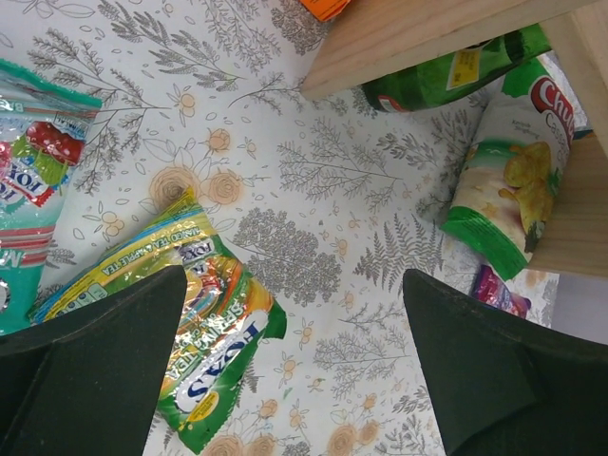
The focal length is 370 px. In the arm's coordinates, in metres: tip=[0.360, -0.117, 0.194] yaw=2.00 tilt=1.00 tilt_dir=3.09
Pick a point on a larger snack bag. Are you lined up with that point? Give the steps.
Larger snack bag: pixel (501, 208)
Where the gripper would land if it went straight down: (177, 250)
Error right in the image ≈ 0.359 m
Error up in the image ≈ 0.036 m
Image right, in the arm's axes = (cos(yaw), sin(yaw)) = (cos(2.00), sin(2.00)) = (-0.416, 0.909)
Image up, in the arm's axes = (-sin(yaw), cos(yaw)) = (-0.909, -0.416)
Move = error right × image right + error up × image up = 0.359 × (-0.416, 0.909) + 0.036 × (-0.909, -0.416) = (-0.182, 0.311) m
Target = tip + move = (0.360, -0.117) + (-0.182, 0.311) = (0.178, 0.194) m
Distance to move = √((-0.182)² + 0.311²) = 0.360 m
Lined up (within 0.02 m)? 0.360 ≥ 0.02, so no
